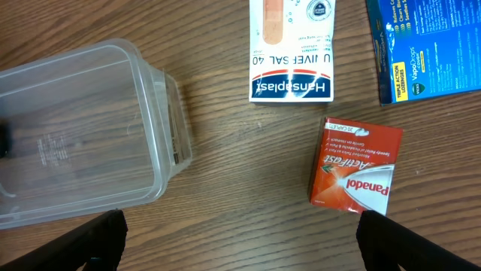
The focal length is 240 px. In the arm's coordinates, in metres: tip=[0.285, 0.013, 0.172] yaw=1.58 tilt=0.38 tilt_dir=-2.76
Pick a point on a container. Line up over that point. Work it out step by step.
Container: pixel (92, 114)
Spot straight below the gripper: (262, 154)
Error right in the image ≈ -0.217 m
Error up in the image ≈ 0.043 m
Image right, in the arm's axes = (cos(yaw), sin(yaw)) = (cos(1.58), sin(1.58)) = (-0.009, 1.000)
Image up, in the arm's axes = (-sin(yaw), cos(yaw)) = (-1.000, -0.009)
Move = error right × image right + error up × image up = -0.217 × (-0.009, 1.000) + 0.043 × (-1.000, -0.009) = (-0.041, -0.217) m
New position = tip + move = (0.285, 0.013) + (-0.041, -0.217) = (0.244, -0.204) m
Distance to move = √((-0.041)² + (-0.217)²) = 0.221 m
Lined up before moving (within 0.02 m)? 0.221 ≥ 0.02, so no
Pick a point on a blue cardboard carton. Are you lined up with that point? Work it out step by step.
Blue cardboard carton: pixel (426, 34)
Spot straight below the gripper: (262, 154)
Error right in the image ≈ 0.144 m
Error up in the image ≈ 0.116 m
Image right, in the arm's axes = (cos(yaw), sin(yaw)) = (cos(1.58), sin(1.58)) = (-0.009, 1.000)
Image up, in the arm's axes = (-sin(yaw), cos(yaw)) = (-1.000, -0.009)
Move = error right × image right + error up × image up = 0.144 × (-0.009, 1.000) + 0.116 × (-1.000, -0.009) = (-0.117, 0.143) m
New position = tip + move = (0.285, 0.013) + (-0.117, 0.143) = (0.168, 0.156) m
Distance to move = √((-0.117)² + 0.143²) = 0.185 m
Lined up (within 0.02 m)? 0.185 ≥ 0.02, so no
